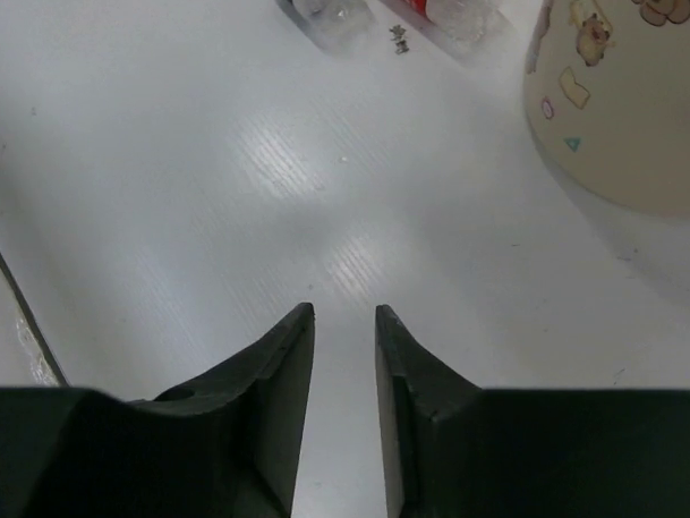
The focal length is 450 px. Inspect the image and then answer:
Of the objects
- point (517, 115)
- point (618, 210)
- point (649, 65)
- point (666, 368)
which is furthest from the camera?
point (517, 115)

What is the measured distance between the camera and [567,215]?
1.110 ft

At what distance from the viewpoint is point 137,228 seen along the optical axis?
372 mm

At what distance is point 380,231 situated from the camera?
0.351 metres

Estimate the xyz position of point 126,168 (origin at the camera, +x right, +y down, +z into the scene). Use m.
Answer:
(-0.188, -0.078, 0.385)

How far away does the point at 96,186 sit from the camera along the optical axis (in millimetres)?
384

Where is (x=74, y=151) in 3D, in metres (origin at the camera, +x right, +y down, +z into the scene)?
(-0.238, -0.094, 0.394)

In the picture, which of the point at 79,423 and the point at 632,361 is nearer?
the point at 79,423

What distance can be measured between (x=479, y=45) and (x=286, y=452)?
382mm

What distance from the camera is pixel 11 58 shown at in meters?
0.423

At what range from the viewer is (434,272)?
33.9 cm

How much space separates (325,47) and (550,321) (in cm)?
29.7

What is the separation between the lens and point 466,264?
0.338 meters

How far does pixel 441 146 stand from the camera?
1.185ft

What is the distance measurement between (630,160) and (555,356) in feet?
0.469

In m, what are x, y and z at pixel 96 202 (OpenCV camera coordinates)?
(-0.210, -0.048, 0.381)

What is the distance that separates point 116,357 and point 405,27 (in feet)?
1.201

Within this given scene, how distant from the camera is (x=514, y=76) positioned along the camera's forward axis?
369 millimetres

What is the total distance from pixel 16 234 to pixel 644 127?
18.48 inches

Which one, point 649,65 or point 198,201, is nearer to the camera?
point 649,65

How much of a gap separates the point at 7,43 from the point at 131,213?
8.82 inches

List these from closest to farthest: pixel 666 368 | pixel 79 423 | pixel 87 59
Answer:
pixel 79 423
pixel 666 368
pixel 87 59

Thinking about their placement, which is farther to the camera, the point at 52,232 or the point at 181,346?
the point at 52,232
